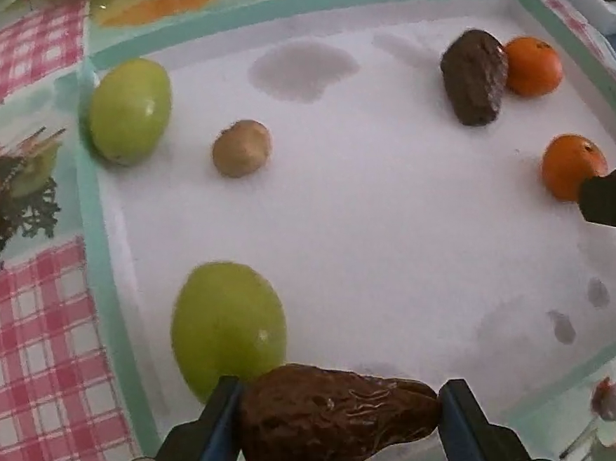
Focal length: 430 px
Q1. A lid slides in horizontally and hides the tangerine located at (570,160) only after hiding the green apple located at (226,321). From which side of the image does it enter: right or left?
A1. Left.

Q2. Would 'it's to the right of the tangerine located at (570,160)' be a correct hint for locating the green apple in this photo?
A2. No.

